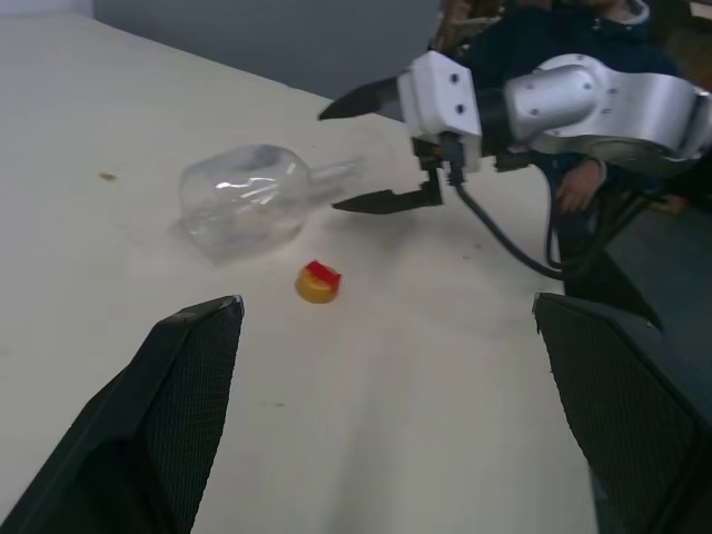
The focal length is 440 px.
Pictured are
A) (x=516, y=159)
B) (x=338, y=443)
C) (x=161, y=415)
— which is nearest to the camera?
(x=161, y=415)

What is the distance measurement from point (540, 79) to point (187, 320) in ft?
0.99

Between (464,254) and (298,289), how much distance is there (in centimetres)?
15.7

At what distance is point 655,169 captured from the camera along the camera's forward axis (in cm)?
31.3

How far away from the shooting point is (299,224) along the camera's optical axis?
35.8 cm

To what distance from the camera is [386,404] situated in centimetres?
23.9

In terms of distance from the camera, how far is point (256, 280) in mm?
297

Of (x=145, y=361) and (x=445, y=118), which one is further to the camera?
(x=445, y=118)

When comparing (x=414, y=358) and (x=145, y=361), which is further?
(x=414, y=358)

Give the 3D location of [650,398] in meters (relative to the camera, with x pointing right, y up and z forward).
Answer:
(0.043, -0.019, 0.065)

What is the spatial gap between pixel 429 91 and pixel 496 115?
0.06 m

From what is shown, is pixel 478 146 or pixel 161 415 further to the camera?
pixel 478 146

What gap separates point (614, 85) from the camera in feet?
0.96

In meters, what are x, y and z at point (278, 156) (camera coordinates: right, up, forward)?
(-0.060, 0.087, 0.334)

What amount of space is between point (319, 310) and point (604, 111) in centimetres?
23.3

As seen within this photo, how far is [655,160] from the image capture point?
302 millimetres

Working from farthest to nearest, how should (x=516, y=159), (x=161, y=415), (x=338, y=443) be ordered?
(x=516, y=159) > (x=338, y=443) > (x=161, y=415)

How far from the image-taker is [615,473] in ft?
0.24

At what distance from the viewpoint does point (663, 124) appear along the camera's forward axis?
28.0 centimetres

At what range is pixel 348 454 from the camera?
212mm

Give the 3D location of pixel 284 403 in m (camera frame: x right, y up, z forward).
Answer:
(-0.038, -0.069, 0.226)

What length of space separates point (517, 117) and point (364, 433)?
22.3 centimetres

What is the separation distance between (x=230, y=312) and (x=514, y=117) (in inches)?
10.37
